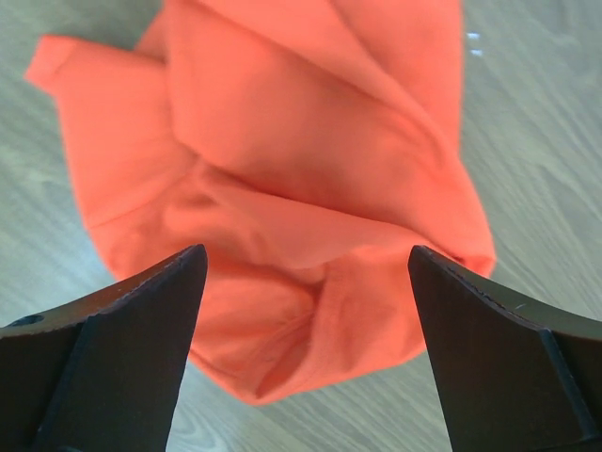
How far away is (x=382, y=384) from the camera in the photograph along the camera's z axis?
29.2 cm

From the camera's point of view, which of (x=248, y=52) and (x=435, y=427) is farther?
(x=435, y=427)

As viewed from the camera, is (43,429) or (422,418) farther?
(422,418)

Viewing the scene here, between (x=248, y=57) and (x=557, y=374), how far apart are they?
0.711 ft

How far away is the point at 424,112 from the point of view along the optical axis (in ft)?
0.796

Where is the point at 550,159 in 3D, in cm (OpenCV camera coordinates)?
(19.5, -3.4, 28.7)

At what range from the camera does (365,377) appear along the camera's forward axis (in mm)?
288

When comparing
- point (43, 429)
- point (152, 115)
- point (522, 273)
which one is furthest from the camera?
point (522, 273)

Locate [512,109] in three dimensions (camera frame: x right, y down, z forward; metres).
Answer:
(0.156, -0.070, 0.274)

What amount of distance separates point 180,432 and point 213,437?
0.026 meters

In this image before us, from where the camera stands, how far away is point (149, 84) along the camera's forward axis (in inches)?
8.63

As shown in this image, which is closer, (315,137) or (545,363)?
(545,363)

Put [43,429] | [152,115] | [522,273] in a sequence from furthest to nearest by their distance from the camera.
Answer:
[522,273], [152,115], [43,429]

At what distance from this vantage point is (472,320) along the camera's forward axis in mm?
94

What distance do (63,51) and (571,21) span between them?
337mm

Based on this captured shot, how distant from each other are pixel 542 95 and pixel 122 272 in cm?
31.9

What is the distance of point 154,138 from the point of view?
8.86 inches

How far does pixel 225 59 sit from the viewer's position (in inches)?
8.85

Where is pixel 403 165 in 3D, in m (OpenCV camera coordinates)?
(0.069, -0.027, 0.249)

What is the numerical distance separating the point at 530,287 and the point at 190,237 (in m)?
0.275

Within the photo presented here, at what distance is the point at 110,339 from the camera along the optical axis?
0.263 feet

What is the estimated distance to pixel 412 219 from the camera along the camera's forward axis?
247 millimetres

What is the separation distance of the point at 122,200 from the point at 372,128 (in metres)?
0.162
